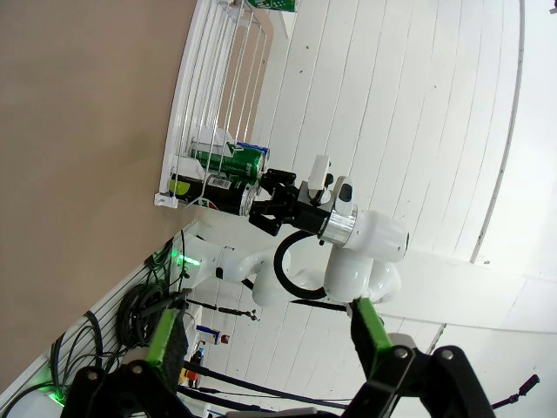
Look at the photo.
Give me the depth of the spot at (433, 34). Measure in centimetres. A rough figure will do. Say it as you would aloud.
one hundred seventy-nine centimetres

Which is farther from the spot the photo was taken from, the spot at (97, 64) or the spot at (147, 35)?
the spot at (147, 35)

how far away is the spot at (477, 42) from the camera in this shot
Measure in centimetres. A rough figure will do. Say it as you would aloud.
one hundred seventy-five centimetres

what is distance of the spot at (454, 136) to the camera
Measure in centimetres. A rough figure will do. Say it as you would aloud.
one hundred ninety-six centimetres

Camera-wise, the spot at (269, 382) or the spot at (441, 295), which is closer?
the spot at (441, 295)

